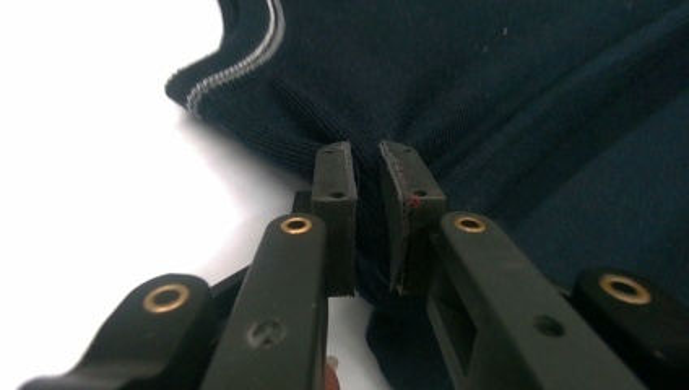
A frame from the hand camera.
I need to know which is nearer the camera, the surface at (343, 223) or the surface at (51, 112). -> the surface at (343, 223)
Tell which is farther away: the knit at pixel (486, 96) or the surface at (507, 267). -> the knit at pixel (486, 96)
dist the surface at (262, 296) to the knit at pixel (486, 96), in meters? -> 0.157 metres
